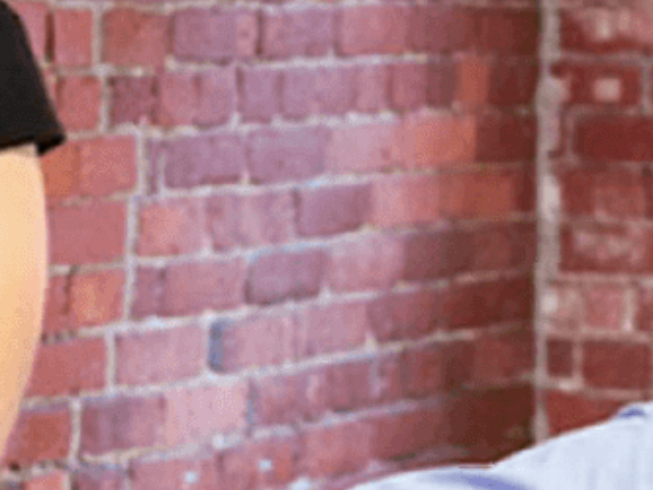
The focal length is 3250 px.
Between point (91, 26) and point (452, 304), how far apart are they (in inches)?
15.8

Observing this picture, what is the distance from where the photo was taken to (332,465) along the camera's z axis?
2.77 metres

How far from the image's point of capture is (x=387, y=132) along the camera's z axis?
279 cm

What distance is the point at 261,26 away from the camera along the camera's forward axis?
275 centimetres

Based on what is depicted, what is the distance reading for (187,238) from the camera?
274 centimetres

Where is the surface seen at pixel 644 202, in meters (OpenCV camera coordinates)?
(0.27, -0.04, 2.78)

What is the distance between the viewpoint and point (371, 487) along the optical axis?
2.61 metres

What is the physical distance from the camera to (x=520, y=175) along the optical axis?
280 centimetres

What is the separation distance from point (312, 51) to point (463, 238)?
206 mm

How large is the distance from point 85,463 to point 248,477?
0.14 metres

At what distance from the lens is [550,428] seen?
2.79 m

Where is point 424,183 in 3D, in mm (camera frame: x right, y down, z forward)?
(84, -53, 2792)

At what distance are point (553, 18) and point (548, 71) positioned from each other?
1.8 inches

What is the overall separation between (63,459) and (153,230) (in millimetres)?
204

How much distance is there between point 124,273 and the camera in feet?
8.87

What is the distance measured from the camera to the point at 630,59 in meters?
2.79

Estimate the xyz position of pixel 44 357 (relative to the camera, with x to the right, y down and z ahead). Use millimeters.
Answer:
(-229, 92, 2658)

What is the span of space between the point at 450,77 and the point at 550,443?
377 mm
